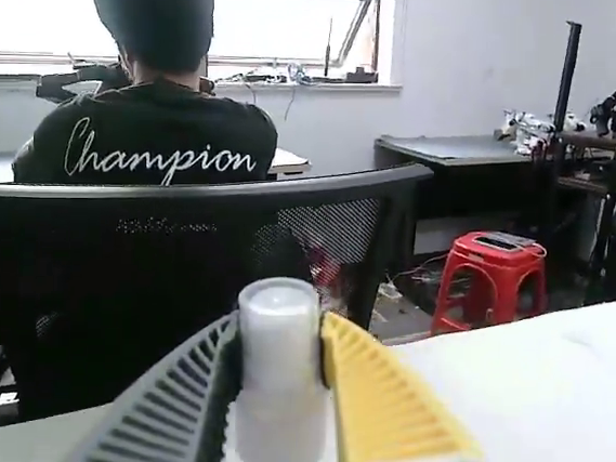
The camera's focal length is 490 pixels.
Give the depth of the black shirt at (155, 154) relative to the camera. Use a full sentence. From where the picture was taken, the black shirt at (155, 154) is about 73 cm away.
I need to know: is the spot at (551, 66) over 100 cm from the camera? yep
The spot at (213, 64) farther than the spot at (54, 0) by? Use a full sentence. In this image, the spot at (213, 64) is behind the spot at (54, 0) by roughly 34 cm.
The spot at (438, 139) or the spot at (187, 153), which one's closer? Use a full sentence. In the depth comparison of the spot at (187, 153) and the spot at (438, 139), the closer one is the spot at (187, 153).
Next, the distance between the black shirt at (155, 154) and the spot at (438, 139). Use a full sentence. The distance from the black shirt at (155, 154) to the spot at (438, 139) is 183 cm.
Let me know the depth of the spot at (153, 405). Use a full sentence. The spot at (153, 405) has a depth from the camera of 9 cm.
